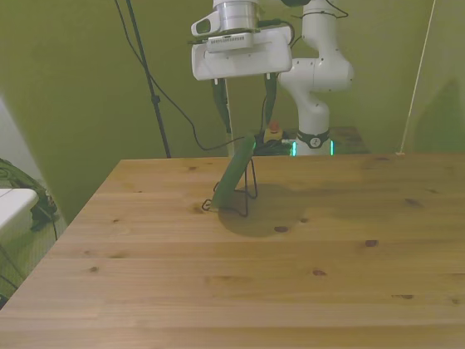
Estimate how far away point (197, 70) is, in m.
0.646
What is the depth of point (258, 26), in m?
0.606
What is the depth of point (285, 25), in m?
0.599
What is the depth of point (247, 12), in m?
0.582
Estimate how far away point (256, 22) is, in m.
0.599
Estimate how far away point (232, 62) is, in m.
0.626
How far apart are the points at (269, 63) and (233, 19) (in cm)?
9.9
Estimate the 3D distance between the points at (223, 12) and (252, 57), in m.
0.092
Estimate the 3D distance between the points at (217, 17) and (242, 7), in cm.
4.9
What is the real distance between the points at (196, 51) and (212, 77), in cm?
5.7
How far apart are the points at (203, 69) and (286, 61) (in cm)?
17.0
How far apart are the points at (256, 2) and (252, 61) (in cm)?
10.7
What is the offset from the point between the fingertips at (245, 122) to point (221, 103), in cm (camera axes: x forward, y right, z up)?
-1.0, -4.9, 3.7
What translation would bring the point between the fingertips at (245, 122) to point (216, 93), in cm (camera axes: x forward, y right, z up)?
-1.4, -5.8, 5.7
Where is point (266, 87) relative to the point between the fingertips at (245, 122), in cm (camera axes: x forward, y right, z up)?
-4.1, 4.5, 6.1
